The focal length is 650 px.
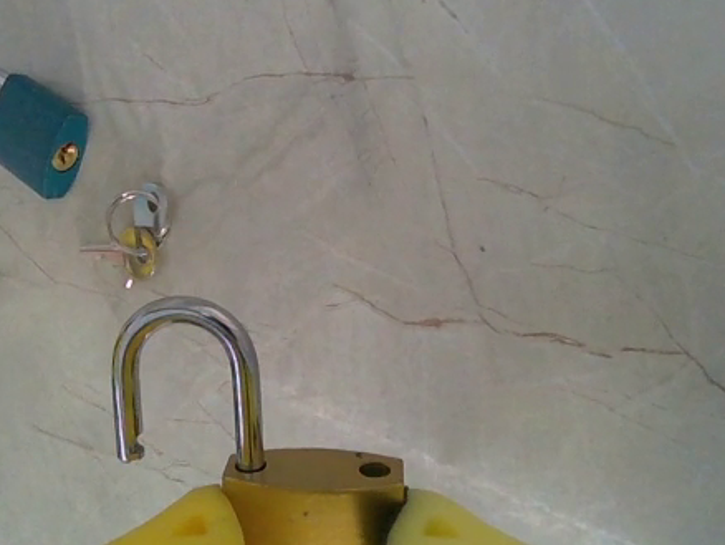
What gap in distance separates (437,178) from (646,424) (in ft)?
0.198

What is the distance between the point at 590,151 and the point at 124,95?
11.1cm

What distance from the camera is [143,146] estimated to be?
16.0cm

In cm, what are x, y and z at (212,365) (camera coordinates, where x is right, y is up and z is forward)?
(-3.8, -2.4, 16.2)

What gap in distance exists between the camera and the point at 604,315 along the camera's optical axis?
0.124 metres

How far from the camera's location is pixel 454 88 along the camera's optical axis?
0.128m

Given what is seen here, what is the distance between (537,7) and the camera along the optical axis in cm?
12.0

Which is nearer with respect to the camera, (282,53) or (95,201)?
(282,53)

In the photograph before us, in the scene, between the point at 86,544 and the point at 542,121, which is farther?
the point at 86,544

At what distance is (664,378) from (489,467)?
39mm

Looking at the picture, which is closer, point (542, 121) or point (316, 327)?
point (542, 121)

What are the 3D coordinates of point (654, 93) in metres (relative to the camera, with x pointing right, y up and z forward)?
(0.049, 0.030, 0.115)

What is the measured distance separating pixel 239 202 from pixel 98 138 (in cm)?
4.7

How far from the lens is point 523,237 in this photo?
5.01 inches

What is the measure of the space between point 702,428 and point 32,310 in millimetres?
173

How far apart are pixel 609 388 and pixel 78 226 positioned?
138 mm

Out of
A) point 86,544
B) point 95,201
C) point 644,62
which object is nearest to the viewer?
point 644,62

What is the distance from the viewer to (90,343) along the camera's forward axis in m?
0.179

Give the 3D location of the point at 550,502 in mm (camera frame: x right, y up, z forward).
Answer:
(37, -46, 133)

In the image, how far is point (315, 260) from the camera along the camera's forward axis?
5.74 inches

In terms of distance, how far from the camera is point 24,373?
19.2cm

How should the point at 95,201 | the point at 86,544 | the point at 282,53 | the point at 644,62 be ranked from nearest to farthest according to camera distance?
the point at 644,62 < the point at 282,53 < the point at 95,201 < the point at 86,544

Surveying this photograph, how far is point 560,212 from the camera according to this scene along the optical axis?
0.407ft
